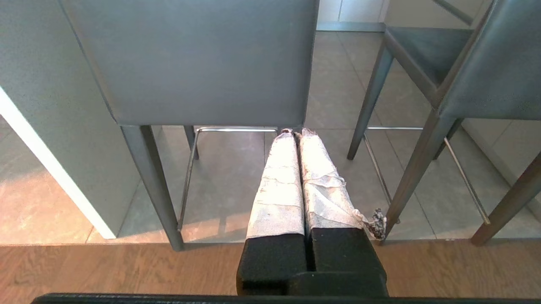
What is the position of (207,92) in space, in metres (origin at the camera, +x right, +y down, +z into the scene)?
(-0.112, -0.109, 0.473)

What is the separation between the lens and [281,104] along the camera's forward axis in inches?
19.36

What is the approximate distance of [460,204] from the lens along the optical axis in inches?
41.36

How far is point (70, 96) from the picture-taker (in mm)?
695

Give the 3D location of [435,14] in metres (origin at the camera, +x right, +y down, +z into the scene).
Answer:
(0.903, -0.780, 1.504)

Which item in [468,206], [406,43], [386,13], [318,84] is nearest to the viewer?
[406,43]

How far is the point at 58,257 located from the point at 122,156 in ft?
1.222

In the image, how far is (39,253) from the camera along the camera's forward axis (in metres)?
0.875

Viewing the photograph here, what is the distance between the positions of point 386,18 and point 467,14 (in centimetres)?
93.1

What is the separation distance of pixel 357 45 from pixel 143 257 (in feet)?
6.372

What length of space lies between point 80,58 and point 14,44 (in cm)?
18.9

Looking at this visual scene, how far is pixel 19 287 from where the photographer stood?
2.638 ft

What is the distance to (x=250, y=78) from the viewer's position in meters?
0.451

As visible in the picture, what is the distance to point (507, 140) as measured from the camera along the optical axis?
1067 mm

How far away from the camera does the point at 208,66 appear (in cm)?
43.6

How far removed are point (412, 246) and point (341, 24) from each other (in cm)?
182.7

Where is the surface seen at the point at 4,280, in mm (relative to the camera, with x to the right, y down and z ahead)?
(-803, 375, 817)

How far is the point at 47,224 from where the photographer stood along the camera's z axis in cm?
94.6

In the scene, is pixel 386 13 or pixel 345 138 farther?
pixel 386 13

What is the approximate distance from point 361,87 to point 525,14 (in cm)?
122.7

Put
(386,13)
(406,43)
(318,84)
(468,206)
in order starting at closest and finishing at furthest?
(406,43) → (468,206) → (318,84) → (386,13)

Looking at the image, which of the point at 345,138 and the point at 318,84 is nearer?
the point at 345,138

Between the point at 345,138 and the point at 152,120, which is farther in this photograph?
the point at 345,138
